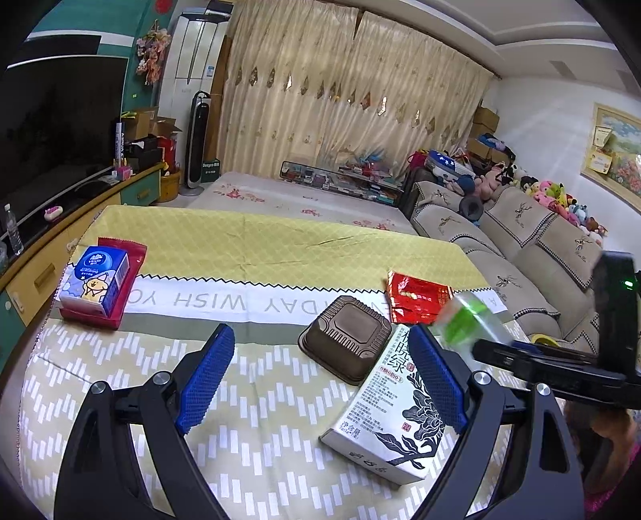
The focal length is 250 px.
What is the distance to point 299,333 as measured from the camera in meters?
0.208

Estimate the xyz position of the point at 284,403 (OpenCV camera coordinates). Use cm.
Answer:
(-2.4, 9.7, 15.1)

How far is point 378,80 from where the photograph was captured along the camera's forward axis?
6.739ft

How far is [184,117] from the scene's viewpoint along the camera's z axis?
1.717m

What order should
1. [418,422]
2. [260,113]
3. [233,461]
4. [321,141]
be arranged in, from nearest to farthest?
[233,461] < [418,422] < [260,113] < [321,141]

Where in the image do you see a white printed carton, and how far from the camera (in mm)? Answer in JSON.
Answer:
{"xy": [395, 412], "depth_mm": 132}

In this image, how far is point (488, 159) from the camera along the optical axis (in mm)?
1918

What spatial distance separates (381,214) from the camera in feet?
7.158

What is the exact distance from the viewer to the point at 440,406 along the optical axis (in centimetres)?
7.1

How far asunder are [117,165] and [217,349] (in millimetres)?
1869

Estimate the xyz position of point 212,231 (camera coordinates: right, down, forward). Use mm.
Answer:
(-128, -40, 276)

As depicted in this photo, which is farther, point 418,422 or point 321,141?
point 321,141

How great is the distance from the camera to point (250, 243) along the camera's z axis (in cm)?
28.2

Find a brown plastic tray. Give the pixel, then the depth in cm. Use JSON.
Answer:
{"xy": [346, 338], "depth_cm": 18.5}

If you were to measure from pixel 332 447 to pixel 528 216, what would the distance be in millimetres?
2154

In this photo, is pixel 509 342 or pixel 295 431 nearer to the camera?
pixel 295 431

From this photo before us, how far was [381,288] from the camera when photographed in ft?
0.954

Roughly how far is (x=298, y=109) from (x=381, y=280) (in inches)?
103.38

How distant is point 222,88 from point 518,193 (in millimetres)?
3080
